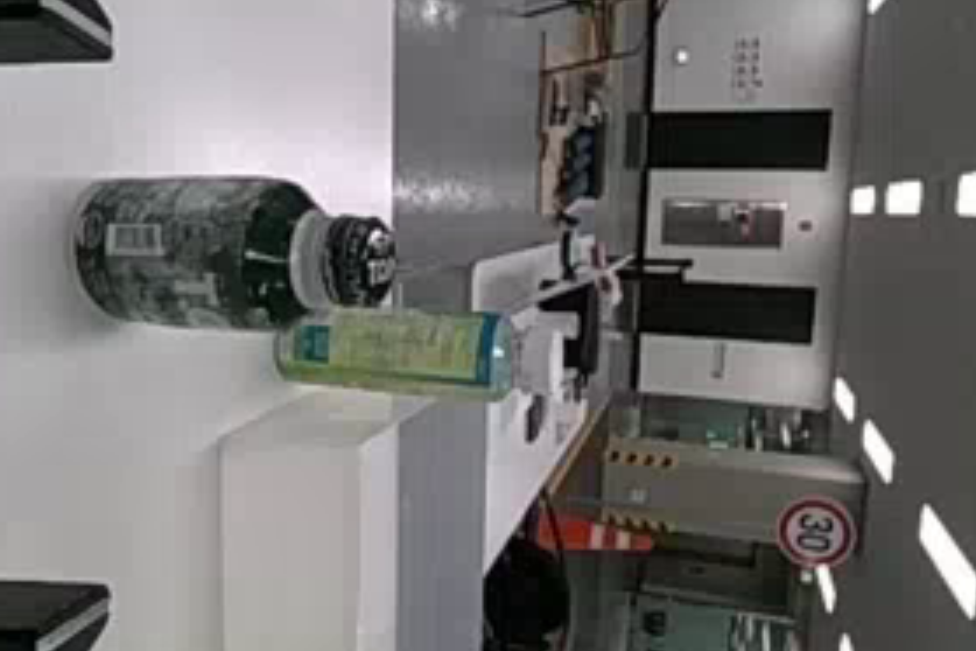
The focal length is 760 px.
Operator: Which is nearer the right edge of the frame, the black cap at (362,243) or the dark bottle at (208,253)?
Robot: the black cap
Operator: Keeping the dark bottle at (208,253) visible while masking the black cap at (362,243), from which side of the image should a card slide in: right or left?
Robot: right
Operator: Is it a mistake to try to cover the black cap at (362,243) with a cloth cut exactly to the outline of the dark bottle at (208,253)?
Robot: no
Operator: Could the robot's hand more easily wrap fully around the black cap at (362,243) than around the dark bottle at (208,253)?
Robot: yes
